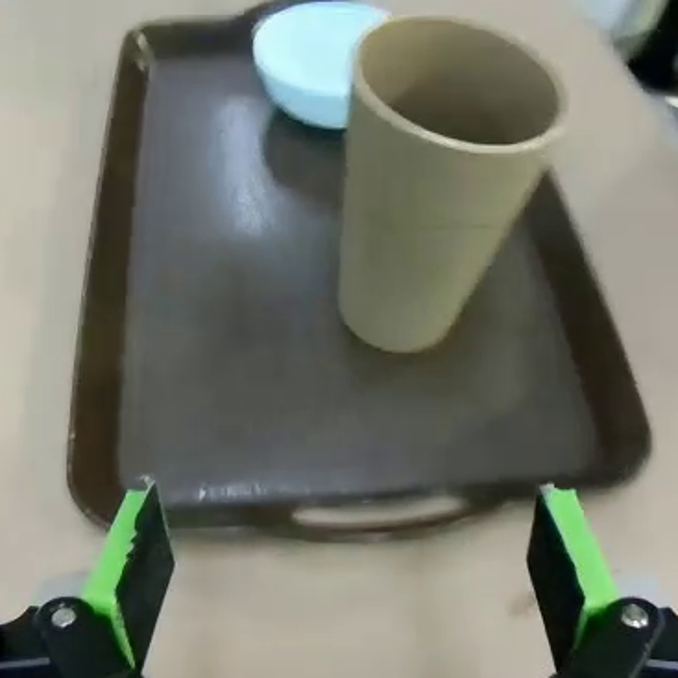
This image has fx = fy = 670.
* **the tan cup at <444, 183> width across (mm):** 75
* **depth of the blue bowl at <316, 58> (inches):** 17.2
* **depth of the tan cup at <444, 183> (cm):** 23.6
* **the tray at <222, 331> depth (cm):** 35.6
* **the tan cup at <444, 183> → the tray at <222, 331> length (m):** 0.166
